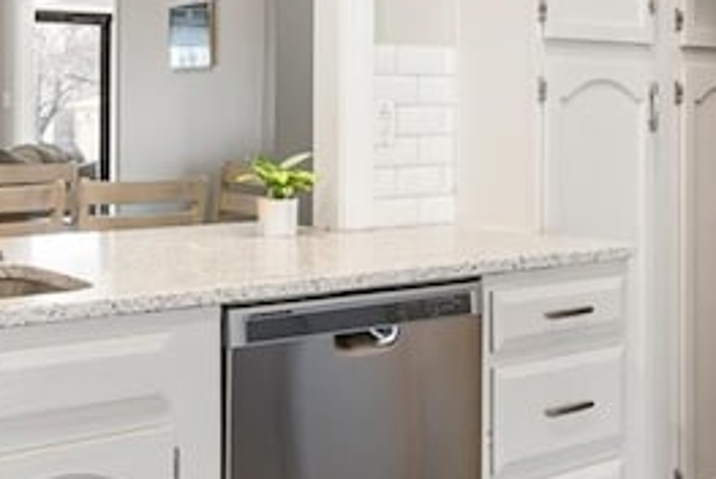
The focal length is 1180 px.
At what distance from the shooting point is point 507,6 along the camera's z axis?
300 cm

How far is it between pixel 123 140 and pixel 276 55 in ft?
6.22

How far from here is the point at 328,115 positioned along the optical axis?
3.04 meters

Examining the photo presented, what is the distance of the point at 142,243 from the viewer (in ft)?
9.33

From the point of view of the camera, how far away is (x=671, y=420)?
329cm

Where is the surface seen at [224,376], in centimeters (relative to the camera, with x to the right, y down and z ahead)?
(-24, 24, 216)

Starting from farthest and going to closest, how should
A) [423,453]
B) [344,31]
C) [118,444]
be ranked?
[344,31] → [423,453] → [118,444]

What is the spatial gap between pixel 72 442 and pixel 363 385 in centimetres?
59

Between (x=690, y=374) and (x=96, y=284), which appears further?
(x=690, y=374)

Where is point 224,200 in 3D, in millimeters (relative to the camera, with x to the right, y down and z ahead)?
(-524, -159, 4655)

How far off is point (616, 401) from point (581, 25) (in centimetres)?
95

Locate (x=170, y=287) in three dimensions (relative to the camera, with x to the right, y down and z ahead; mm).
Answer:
(-332, 82, 2114)

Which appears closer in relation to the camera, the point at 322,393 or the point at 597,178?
the point at 322,393

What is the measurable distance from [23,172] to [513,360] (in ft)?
10.6

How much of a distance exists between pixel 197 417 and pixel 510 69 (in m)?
1.34

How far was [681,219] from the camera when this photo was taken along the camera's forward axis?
3278 millimetres

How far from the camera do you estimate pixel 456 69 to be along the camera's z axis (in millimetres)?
3170

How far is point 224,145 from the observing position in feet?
20.2

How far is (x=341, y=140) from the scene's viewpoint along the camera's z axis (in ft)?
9.85

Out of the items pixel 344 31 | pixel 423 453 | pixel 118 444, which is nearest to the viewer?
pixel 118 444

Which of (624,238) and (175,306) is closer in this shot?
(175,306)

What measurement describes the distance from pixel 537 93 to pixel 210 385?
1258mm

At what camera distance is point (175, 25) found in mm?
6554
